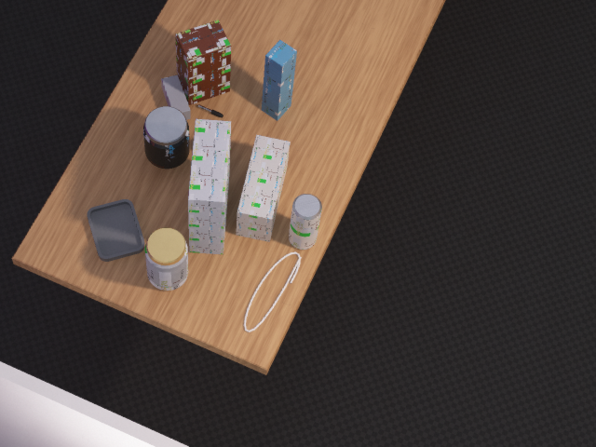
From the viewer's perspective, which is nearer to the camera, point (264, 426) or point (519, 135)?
point (264, 426)

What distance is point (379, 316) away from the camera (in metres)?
3.03

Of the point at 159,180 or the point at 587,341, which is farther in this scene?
the point at 587,341

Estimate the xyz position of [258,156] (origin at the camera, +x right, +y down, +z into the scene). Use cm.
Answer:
(-7.3, -12.3, 238.8)

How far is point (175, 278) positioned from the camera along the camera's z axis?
2.32 meters

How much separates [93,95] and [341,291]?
807 millimetres

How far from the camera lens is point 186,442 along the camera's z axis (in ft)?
9.40

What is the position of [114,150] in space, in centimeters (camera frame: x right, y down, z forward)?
(-35.4, -14.1, 248.5)

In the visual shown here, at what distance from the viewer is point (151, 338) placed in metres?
2.97

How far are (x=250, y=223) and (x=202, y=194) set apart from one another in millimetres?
176

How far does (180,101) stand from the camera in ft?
8.21

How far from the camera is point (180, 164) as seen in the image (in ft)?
8.10

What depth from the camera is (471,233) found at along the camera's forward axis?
314.3 cm

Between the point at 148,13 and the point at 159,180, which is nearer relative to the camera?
the point at 159,180

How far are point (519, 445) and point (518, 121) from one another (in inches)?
33.56

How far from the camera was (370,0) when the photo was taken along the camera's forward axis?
2679mm

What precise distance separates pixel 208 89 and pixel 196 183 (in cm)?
35.4

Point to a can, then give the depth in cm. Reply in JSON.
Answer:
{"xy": [304, 221], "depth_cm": 230.5}
